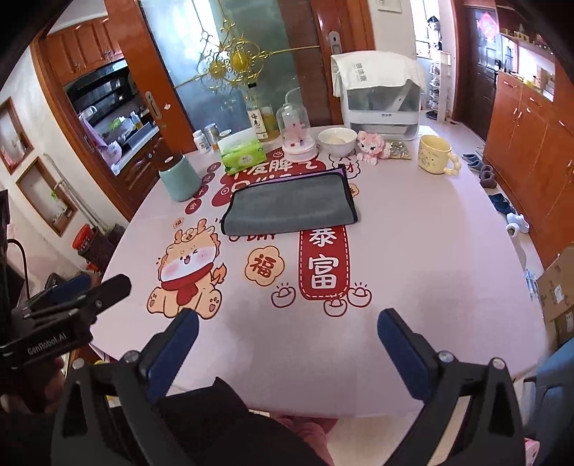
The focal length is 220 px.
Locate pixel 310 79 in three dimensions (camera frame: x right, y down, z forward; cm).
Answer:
(8.3, -60.9, 63.0)

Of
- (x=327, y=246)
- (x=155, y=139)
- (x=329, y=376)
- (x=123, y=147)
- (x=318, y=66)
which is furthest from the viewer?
(x=155, y=139)

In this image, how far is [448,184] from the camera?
449mm

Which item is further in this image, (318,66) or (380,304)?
(318,66)

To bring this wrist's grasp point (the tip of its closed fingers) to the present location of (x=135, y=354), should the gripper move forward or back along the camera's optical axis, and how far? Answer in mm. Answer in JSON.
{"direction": "back", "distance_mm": 62}

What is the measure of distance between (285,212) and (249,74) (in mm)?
589

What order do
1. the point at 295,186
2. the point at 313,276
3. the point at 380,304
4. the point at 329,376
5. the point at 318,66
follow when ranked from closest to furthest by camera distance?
the point at 329,376 < the point at 380,304 < the point at 313,276 < the point at 295,186 < the point at 318,66

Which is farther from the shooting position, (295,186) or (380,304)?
(295,186)

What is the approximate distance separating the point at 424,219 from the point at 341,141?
12.93 inches

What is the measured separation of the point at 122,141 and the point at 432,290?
2076 mm

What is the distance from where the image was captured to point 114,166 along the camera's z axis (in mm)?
1115

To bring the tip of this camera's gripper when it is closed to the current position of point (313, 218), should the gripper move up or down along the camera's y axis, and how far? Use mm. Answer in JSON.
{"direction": "up", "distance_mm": 94}

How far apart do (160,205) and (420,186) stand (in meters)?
0.802

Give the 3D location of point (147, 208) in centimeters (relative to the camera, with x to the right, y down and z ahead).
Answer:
(-51.4, -13.8, 67.8)

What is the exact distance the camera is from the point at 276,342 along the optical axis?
0.332m

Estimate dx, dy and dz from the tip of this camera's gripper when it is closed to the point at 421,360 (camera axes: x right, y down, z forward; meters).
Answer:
(0.053, 0.010, -0.062)

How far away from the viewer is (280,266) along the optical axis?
0.417 meters

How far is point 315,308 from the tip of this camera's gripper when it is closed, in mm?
239

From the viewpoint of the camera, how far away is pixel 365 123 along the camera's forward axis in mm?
566

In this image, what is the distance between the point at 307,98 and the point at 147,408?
90.2 cm

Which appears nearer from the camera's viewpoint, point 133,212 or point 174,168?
point 174,168

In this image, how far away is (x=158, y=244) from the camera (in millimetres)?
540

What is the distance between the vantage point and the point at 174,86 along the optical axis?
635 mm

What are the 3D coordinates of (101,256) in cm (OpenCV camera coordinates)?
(-139.5, 7.7, 119.5)

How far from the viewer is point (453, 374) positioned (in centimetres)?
5.5

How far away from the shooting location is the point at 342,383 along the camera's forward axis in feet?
0.891

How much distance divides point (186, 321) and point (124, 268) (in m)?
0.605
